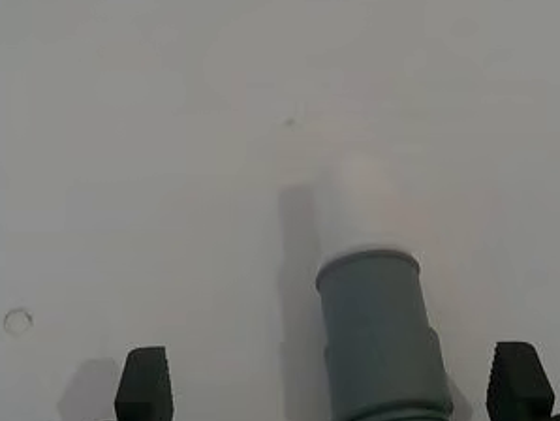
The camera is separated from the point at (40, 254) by 19 centimetres.
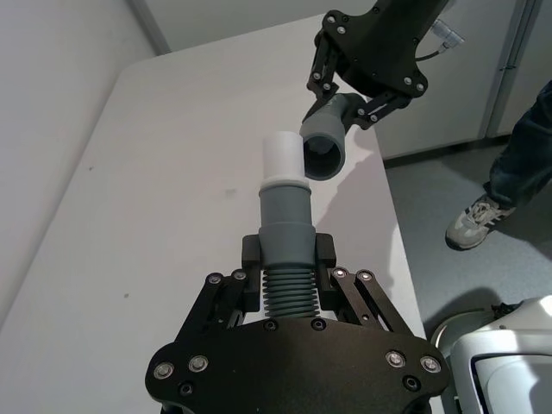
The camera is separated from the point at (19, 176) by 47 centimetres.
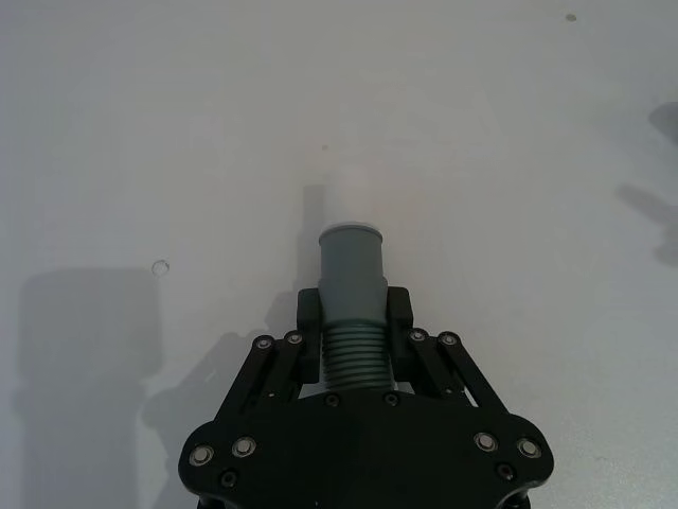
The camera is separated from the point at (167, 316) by 16 centimetres.
